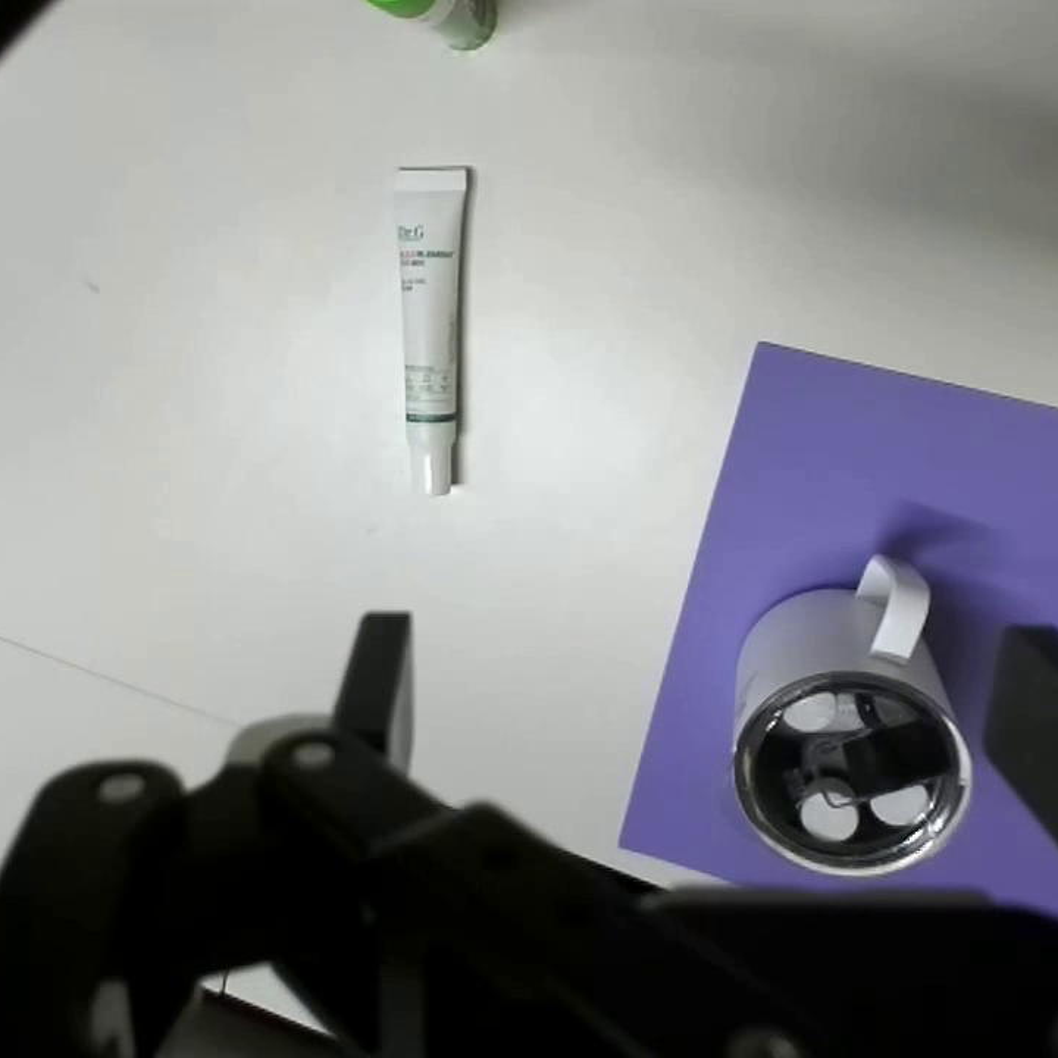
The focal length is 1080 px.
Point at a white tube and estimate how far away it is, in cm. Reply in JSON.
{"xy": [431, 309], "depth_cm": 47.3}
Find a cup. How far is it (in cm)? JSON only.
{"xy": [810, 637], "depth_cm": 42.7}
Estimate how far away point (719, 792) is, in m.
0.520
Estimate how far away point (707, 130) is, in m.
0.441
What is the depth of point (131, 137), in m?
0.498
